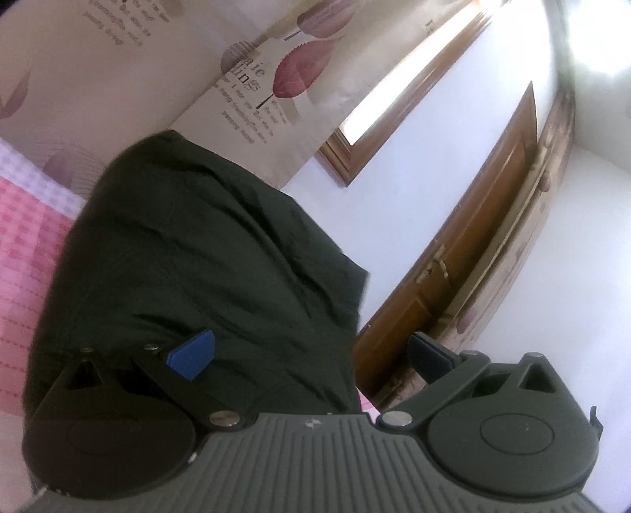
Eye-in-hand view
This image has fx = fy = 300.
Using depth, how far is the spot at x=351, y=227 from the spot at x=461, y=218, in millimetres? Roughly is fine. 522
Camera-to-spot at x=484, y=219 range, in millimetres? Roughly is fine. 1106
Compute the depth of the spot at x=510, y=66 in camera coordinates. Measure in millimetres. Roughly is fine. 856
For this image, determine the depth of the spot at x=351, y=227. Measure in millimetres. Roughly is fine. 743
